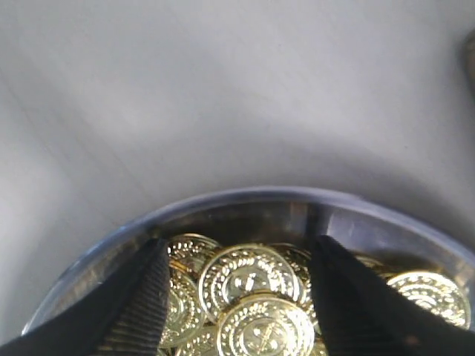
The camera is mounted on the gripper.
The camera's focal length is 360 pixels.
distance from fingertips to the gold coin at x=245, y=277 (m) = 0.004
